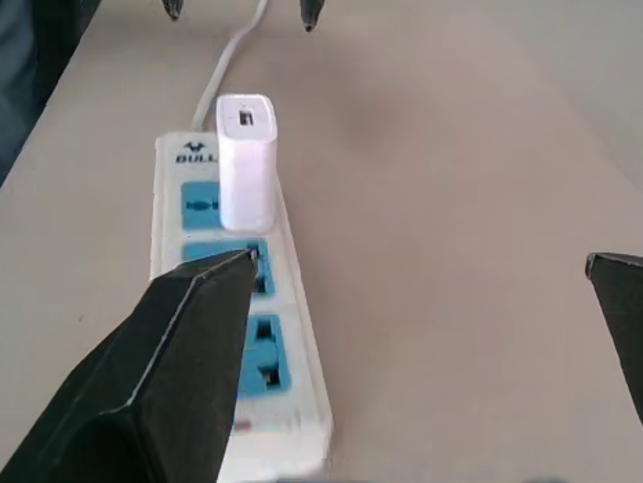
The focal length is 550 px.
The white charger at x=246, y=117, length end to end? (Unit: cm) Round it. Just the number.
6
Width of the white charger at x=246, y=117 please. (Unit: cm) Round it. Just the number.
2
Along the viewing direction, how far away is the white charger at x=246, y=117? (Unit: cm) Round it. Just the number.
22
